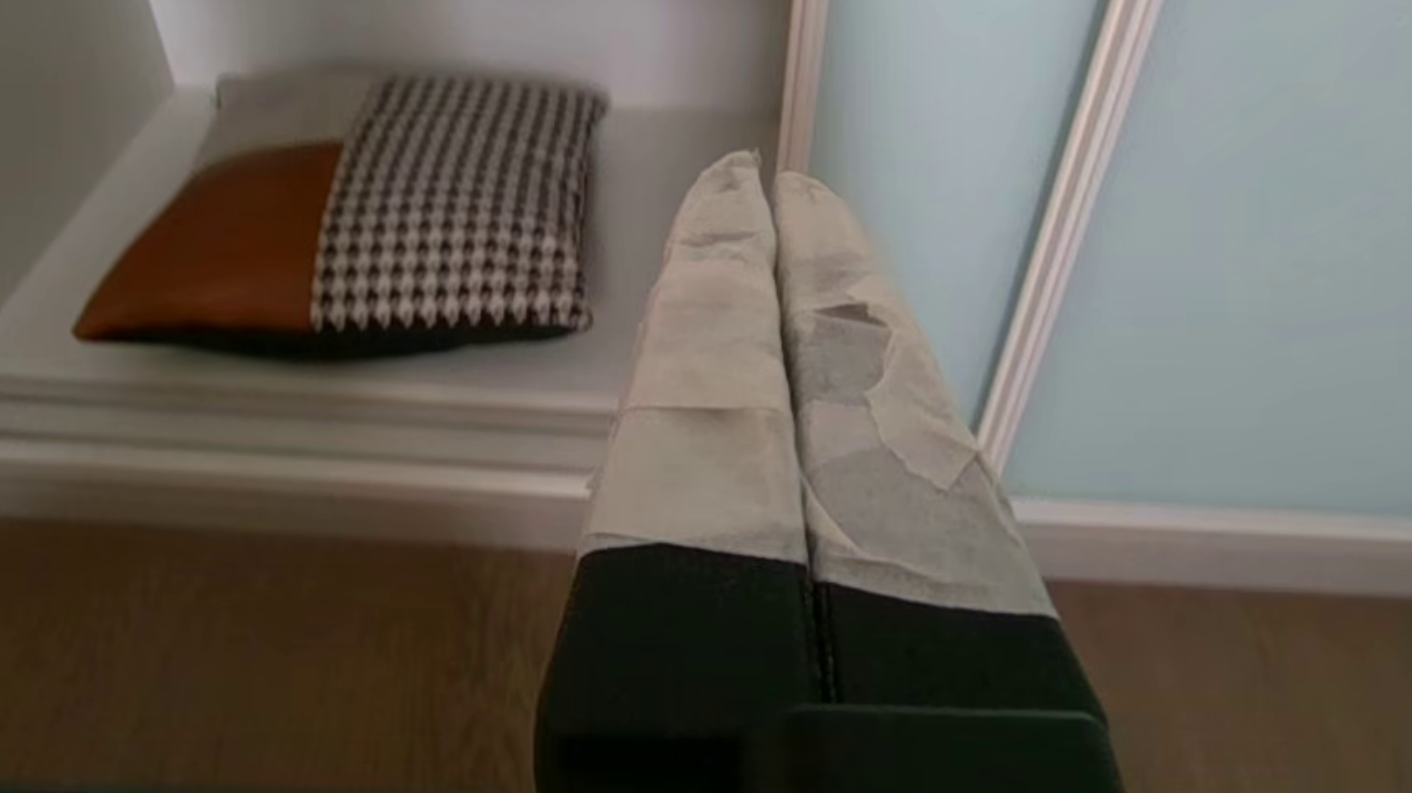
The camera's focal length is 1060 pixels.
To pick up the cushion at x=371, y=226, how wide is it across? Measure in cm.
38.8 cm.

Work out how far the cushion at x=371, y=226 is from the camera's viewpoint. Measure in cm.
94.7 cm.

